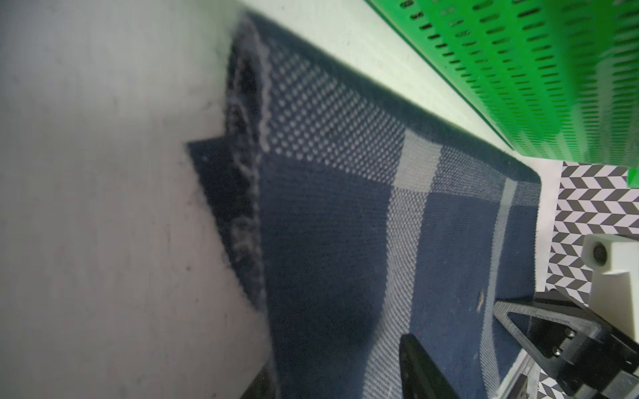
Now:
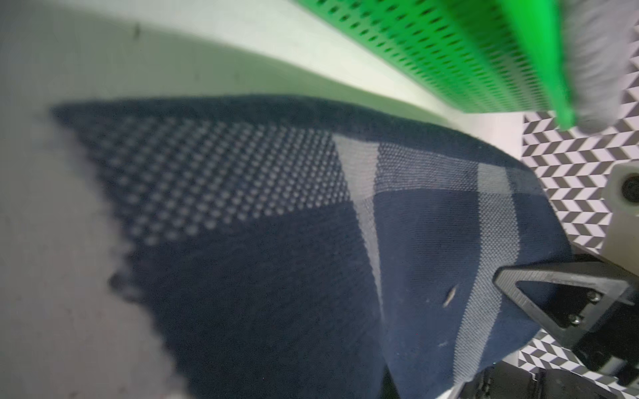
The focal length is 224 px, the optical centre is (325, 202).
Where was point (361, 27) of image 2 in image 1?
[471, 72]
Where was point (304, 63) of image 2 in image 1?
[412, 99]
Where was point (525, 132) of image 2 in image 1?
[563, 174]
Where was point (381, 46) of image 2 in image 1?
[479, 89]
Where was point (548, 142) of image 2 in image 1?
[586, 188]
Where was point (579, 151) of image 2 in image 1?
[621, 201]
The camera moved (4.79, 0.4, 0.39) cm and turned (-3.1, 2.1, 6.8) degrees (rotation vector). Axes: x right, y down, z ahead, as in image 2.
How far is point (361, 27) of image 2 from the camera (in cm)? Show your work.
Match in image 1: (471, 72)
Lens distortion: small, but non-square pixels can throw off triangulation
Depth by eye ≈ 11.8 cm
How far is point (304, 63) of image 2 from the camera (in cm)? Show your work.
Match in image 1: (412, 99)
Lens distortion: small, but non-square pixels can throw off triangulation
Depth by eye ≈ 11.8 cm
